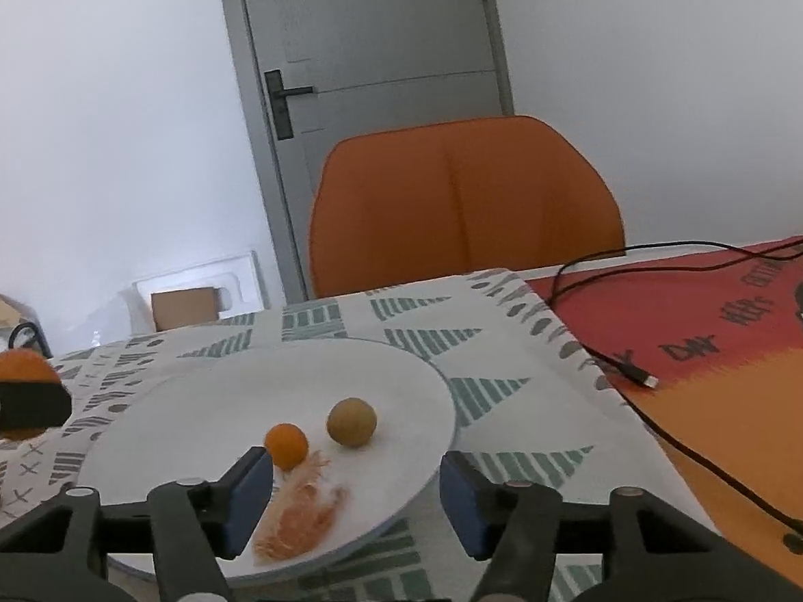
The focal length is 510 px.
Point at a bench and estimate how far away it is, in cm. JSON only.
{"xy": [483, 433], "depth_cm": 28.0}
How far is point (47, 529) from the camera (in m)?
0.073
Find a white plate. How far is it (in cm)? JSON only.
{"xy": [407, 385], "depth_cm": 28.7}
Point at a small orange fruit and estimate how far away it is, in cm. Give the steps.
Pixel: (286, 445)
Edge pixels: (277, 424), (297, 465)
Size in the image = √((297 - 277)² + (465 - 424)²) = 46 px
True size ≈ 2.4 cm
Distance from the camera = focal length · true size / size in the image = 510 · 2.4 / 46 = 26.6 cm
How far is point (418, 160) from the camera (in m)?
0.757
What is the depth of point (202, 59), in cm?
146.3
